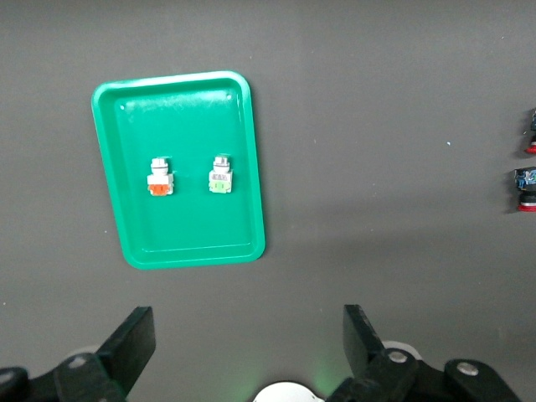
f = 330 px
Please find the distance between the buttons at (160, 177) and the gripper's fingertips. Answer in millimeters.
448
